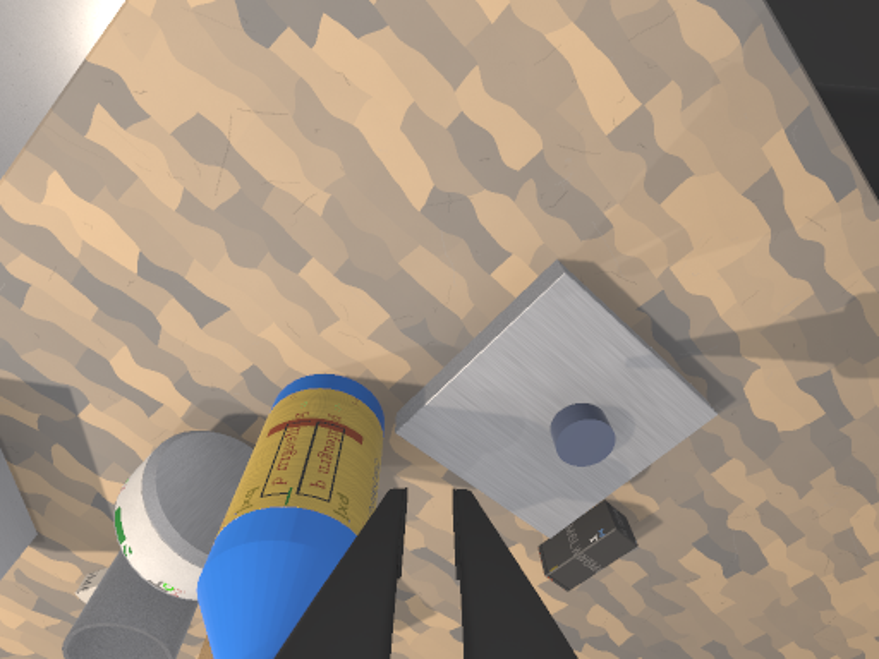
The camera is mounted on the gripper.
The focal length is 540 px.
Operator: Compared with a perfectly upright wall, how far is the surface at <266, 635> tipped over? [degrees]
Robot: 31
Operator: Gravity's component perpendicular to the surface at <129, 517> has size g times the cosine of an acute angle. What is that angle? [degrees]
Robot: 52
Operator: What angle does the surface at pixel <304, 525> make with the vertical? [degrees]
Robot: 0
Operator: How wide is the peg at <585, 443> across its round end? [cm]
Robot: 3.2
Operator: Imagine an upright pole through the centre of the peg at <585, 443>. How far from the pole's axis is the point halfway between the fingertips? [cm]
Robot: 10.1
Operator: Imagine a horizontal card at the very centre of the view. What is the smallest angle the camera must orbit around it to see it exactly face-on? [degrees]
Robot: 27
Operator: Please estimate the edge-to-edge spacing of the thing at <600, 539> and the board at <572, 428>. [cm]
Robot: 1.7
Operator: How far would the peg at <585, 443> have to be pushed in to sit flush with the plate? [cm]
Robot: 1.5
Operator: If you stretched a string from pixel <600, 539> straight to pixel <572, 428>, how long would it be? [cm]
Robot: 9.8
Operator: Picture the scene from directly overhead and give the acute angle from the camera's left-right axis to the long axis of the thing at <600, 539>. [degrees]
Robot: 46
